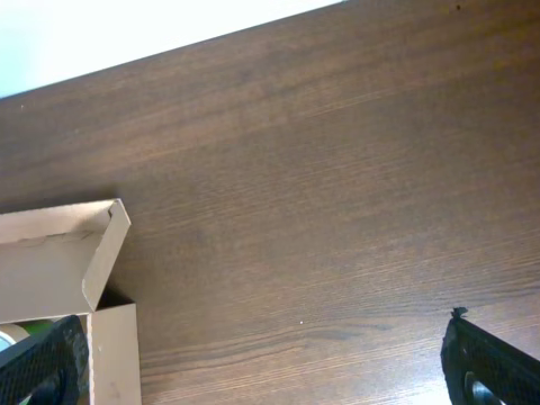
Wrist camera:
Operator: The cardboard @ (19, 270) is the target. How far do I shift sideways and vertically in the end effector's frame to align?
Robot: 28.8cm left, then 17.7cm down
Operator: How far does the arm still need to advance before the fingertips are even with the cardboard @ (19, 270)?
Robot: approx. 27.6cm
